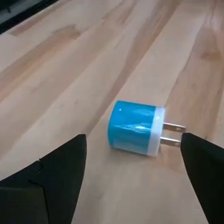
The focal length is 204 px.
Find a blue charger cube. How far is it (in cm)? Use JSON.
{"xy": [135, 135], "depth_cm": 12.9}
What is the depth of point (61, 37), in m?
0.258
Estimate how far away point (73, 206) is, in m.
0.086
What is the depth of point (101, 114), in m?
0.172
